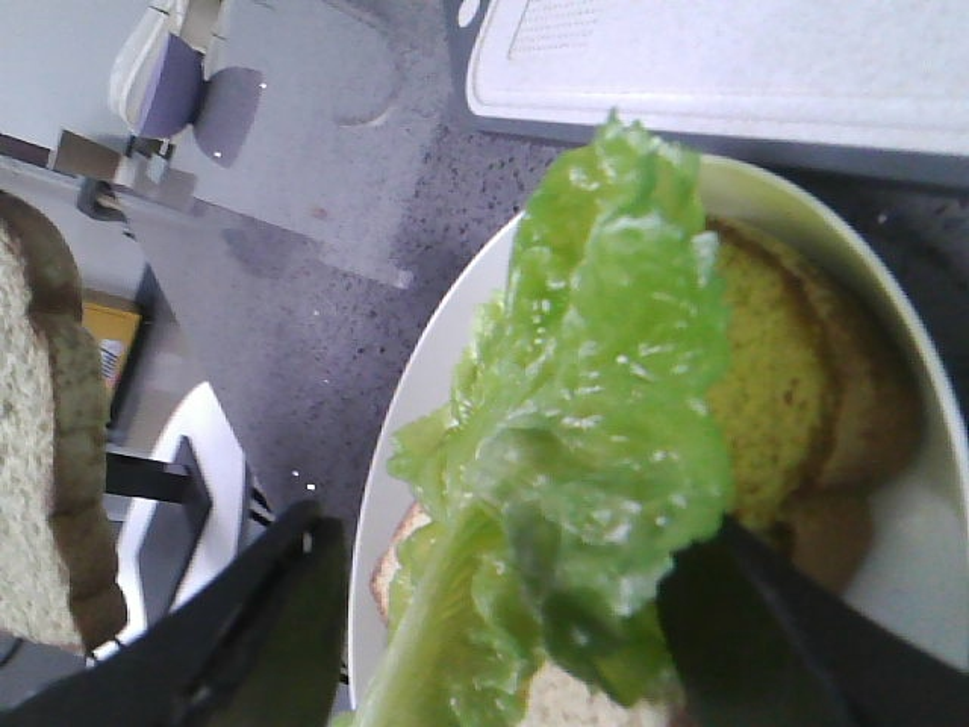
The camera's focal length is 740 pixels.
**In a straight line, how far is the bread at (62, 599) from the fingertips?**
6.5 in

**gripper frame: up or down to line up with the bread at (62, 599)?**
down

